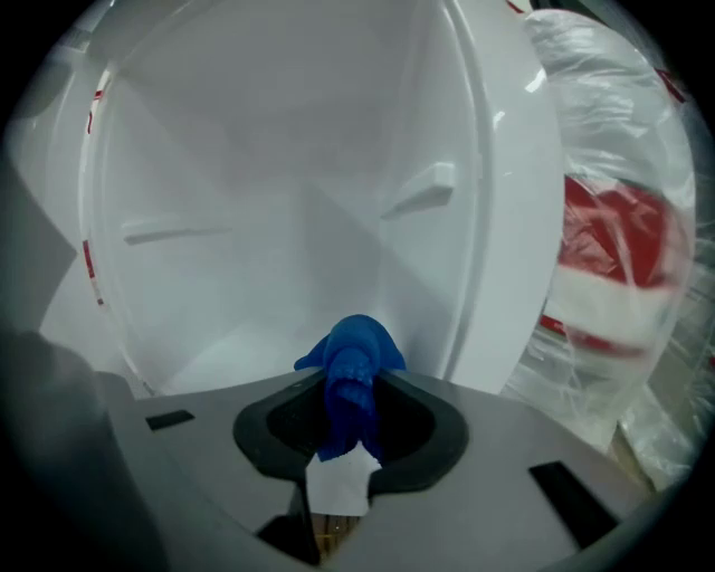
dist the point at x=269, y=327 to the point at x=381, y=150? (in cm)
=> 26.5 centimeters
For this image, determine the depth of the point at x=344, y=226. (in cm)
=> 19.3 centimeters
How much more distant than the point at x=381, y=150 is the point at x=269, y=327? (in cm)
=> 4.6 centimeters
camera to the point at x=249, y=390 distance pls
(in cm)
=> 6.1 centimeters
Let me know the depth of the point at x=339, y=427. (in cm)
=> 8.3 centimeters
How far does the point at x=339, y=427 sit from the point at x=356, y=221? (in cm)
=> 19.4 centimeters
